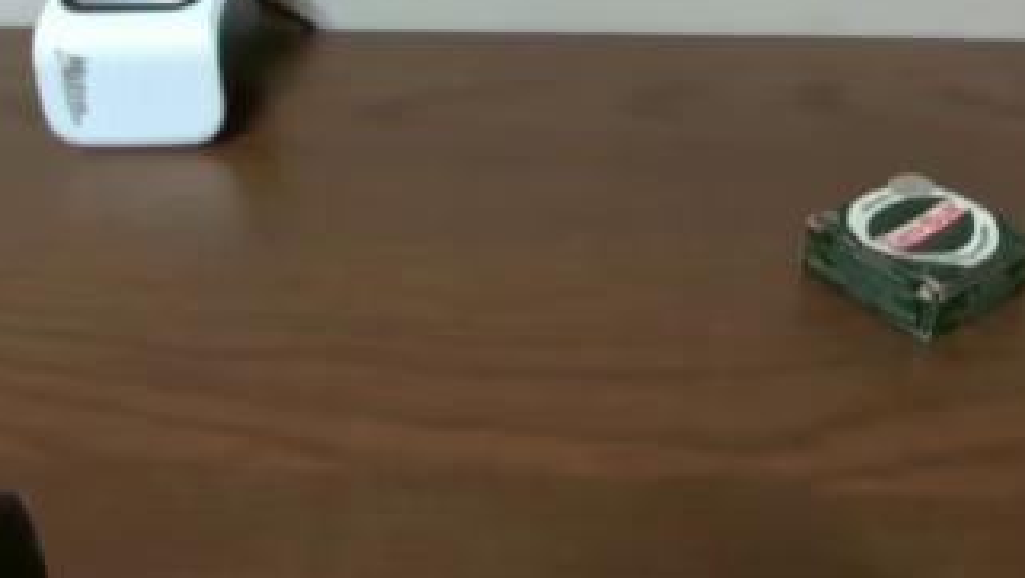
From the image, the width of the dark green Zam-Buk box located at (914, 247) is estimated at 68mm.
